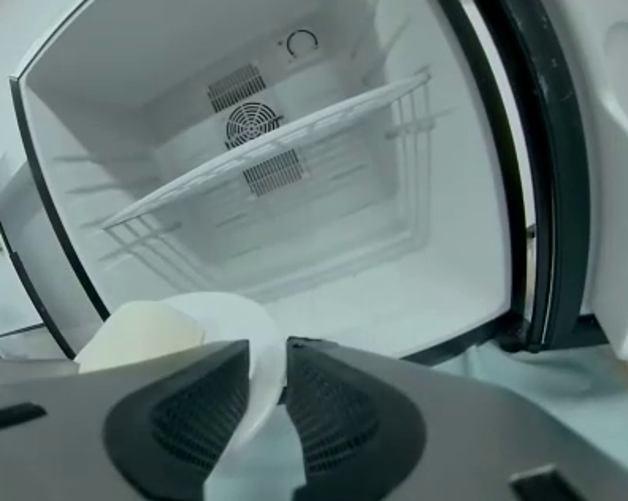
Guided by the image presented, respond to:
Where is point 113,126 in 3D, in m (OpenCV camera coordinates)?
(-0.272, -0.170, 0.230)

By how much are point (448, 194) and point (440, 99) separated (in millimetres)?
94

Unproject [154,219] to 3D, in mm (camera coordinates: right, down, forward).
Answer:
(-222, -40, 287)

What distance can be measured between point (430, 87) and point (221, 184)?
1.011 ft

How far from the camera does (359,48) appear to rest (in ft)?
0.77

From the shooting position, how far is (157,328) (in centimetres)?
12.0

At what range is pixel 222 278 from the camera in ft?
1.33

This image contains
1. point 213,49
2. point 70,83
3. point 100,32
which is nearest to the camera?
point 100,32

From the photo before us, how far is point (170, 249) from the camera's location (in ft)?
1.01

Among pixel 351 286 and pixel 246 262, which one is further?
pixel 246 262

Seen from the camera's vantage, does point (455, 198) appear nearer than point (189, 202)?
Yes

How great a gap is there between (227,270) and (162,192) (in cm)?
23.2

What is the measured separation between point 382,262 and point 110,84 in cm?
45.3

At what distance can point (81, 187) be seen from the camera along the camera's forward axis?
0.578ft

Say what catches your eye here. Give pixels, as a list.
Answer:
- wire shelf [292,132]

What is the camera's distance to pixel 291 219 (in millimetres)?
376

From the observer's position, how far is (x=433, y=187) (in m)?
0.25

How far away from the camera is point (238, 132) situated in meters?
0.32
